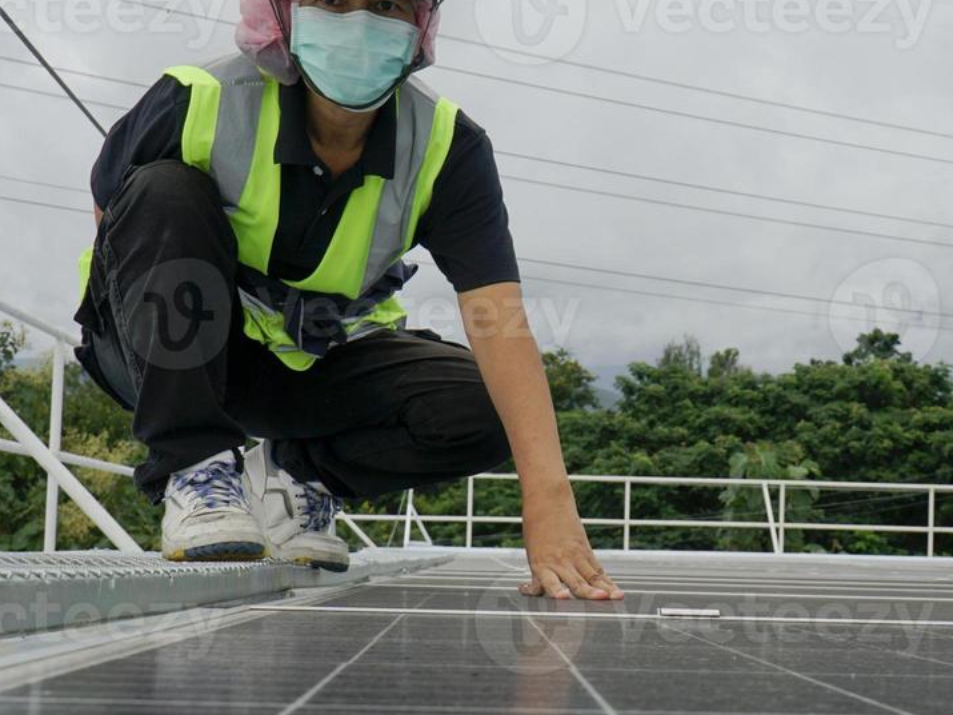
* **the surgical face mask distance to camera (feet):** 5.9
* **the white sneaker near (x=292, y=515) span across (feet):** 0.3
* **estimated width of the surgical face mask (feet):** 0.5
